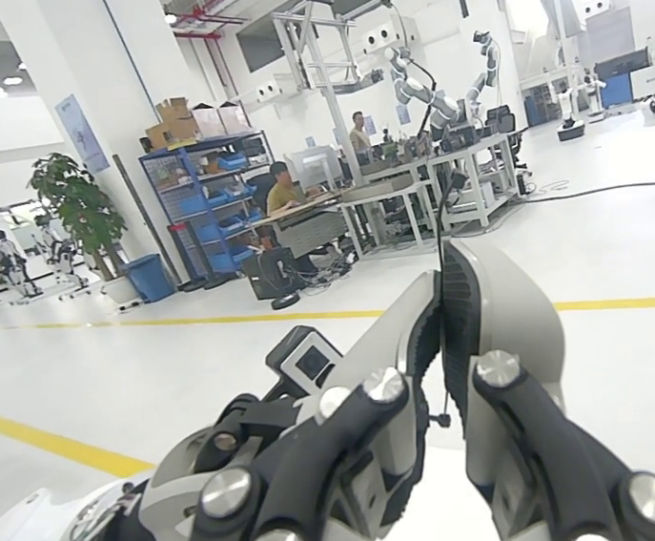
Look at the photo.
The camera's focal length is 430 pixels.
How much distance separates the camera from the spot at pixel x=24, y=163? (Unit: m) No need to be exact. 7.7 meters
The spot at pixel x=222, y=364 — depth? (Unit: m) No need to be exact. 3.1 meters
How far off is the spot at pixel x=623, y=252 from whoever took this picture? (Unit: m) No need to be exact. 2.3 meters
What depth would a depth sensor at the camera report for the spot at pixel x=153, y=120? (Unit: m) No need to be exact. 5.2 meters
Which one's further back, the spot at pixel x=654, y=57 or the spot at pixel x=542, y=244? the spot at pixel x=654, y=57
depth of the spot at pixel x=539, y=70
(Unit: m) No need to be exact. 6.0 meters
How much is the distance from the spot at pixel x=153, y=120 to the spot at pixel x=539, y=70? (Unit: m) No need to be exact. 5.3 meters
